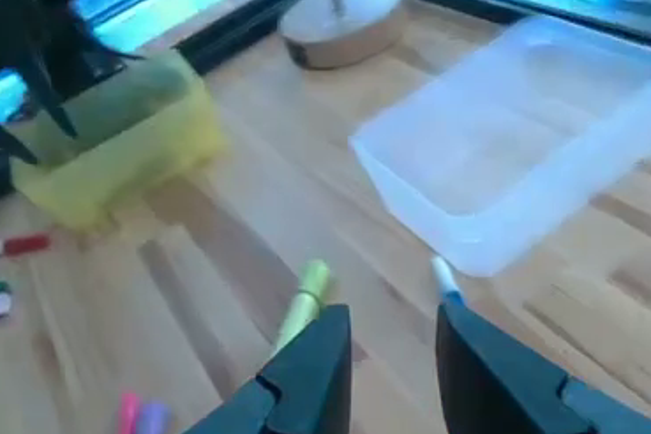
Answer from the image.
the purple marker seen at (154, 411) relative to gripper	13 centimeters left; 18 centimeters down; 19 centimeters forward
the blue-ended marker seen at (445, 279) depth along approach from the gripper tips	23 centimeters
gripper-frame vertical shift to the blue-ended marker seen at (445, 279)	10 centimeters down
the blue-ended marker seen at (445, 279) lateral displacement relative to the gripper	5 centimeters right
